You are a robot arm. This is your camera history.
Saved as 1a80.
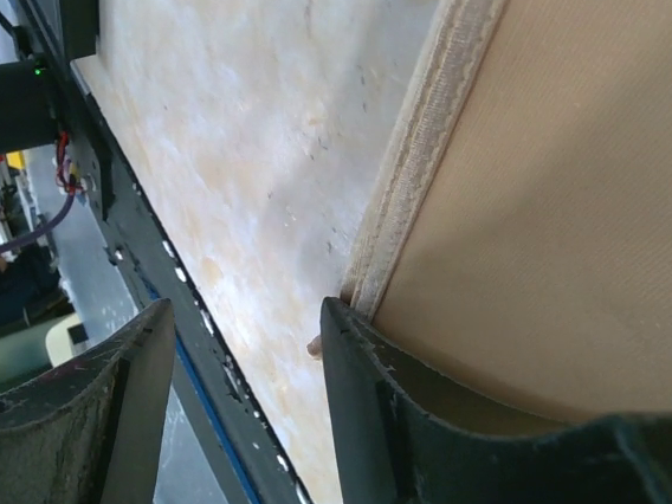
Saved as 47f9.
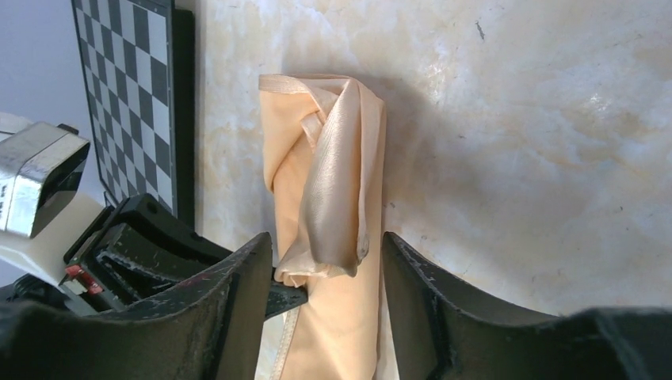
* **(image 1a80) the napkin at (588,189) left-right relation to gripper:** right
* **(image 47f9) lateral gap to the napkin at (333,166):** right 0.3 cm
